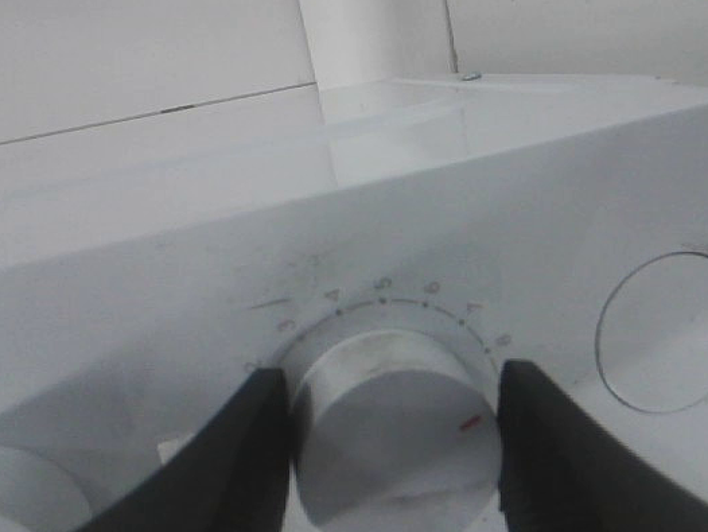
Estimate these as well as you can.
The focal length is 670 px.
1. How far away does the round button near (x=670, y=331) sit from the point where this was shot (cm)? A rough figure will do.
Maybe 14 centimeters.
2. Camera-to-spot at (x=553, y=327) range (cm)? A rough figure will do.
Approximately 13 centimeters.
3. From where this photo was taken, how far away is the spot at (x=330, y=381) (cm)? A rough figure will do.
That's 11 centimeters.
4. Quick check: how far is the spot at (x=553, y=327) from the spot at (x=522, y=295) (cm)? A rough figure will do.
It's about 1 centimeter.
